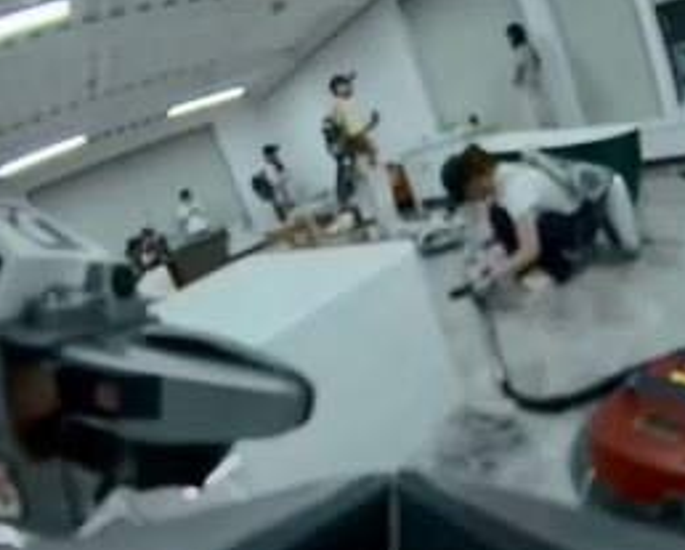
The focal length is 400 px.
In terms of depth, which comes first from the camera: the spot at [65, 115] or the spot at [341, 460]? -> spot at [341, 460]
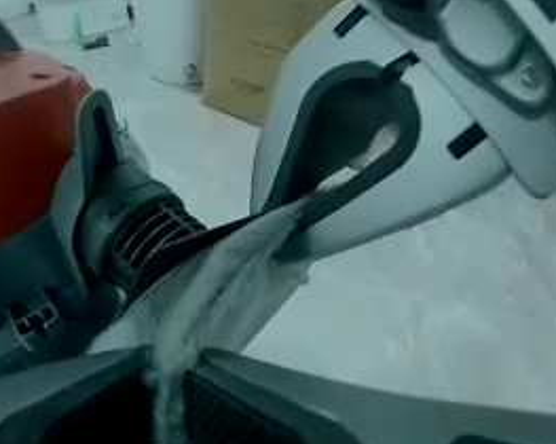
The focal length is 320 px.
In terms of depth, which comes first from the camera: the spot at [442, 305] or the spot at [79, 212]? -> spot at [79, 212]
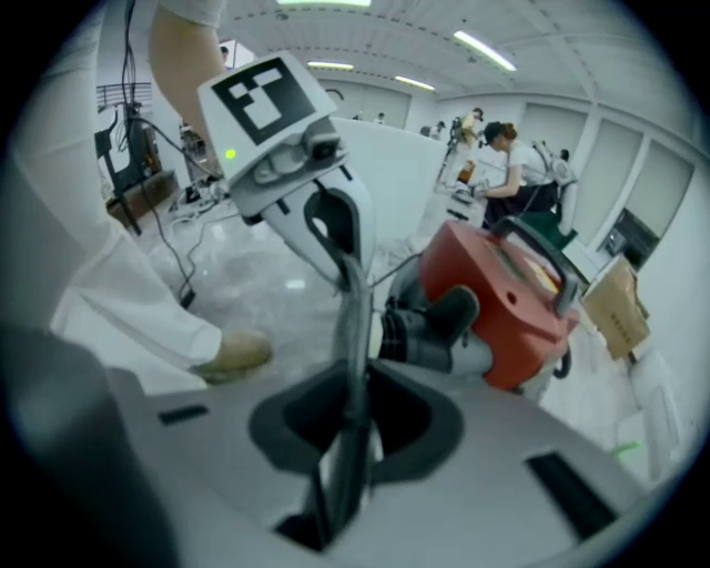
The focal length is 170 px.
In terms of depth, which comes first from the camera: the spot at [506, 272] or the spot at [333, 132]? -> spot at [333, 132]
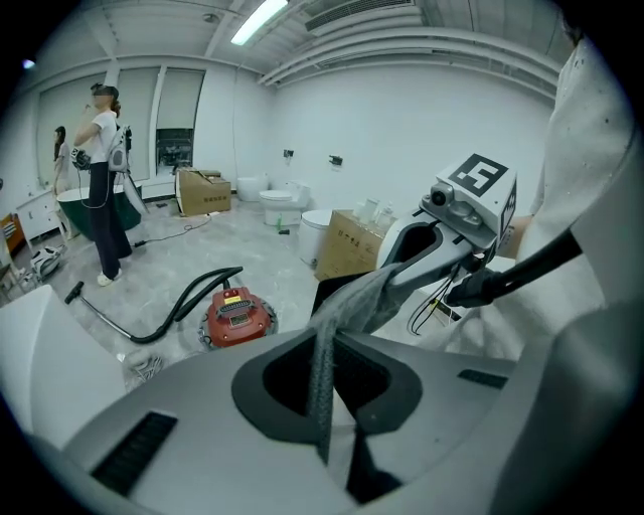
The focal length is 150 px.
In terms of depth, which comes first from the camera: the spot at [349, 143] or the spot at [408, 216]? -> spot at [408, 216]
